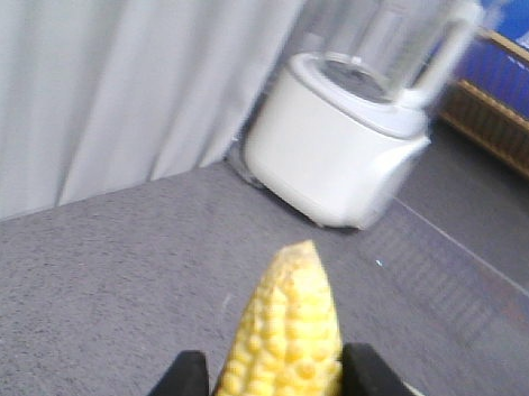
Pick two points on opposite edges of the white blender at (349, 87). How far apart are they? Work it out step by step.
Real size: about 20.8 cm
Edges: (292, 56), (427, 129)
Size in pixels = sqrt((427 - 292)^2 + (129 - 56)^2) = 153 px
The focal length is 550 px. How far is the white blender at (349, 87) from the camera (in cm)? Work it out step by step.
Depth = focal length * real size / size in pixels = 550 * 20.8 / 153 = 74.8 cm
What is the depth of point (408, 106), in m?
0.75
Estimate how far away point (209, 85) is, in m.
0.64
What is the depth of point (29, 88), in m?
0.49
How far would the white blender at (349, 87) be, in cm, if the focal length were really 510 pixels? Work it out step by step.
Depth = focal length * real size / size in pixels = 510 * 20.8 / 153 = 69.3 cm
